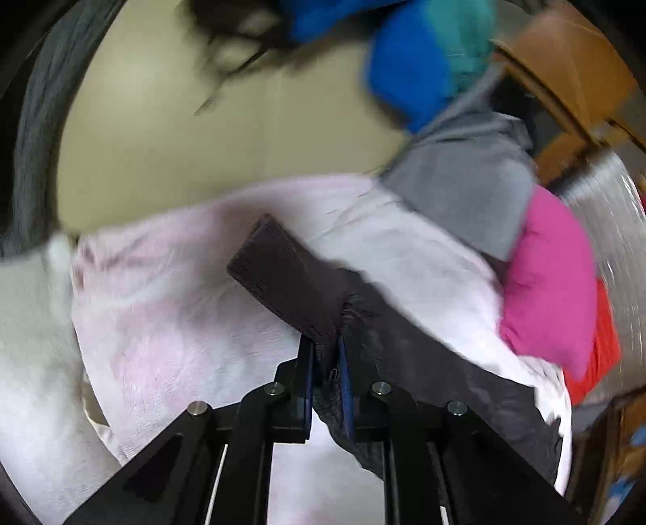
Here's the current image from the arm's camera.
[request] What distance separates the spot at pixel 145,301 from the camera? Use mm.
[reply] 152
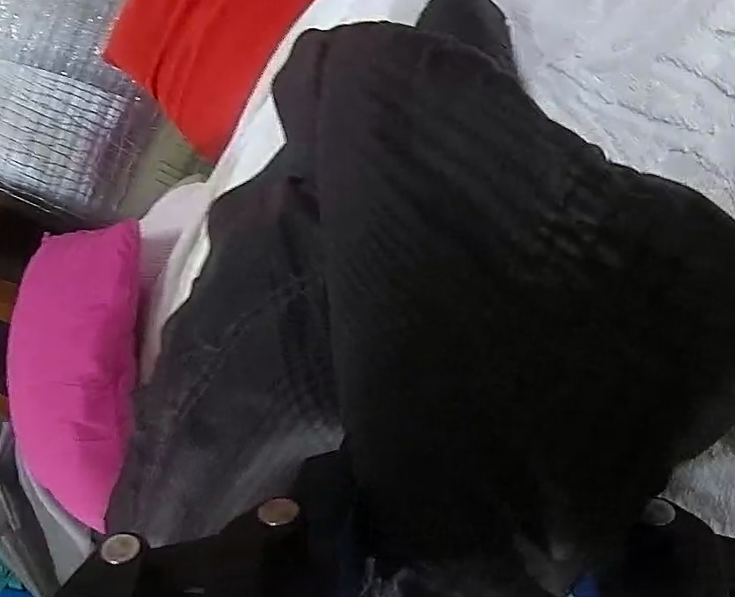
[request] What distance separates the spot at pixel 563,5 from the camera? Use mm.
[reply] 193
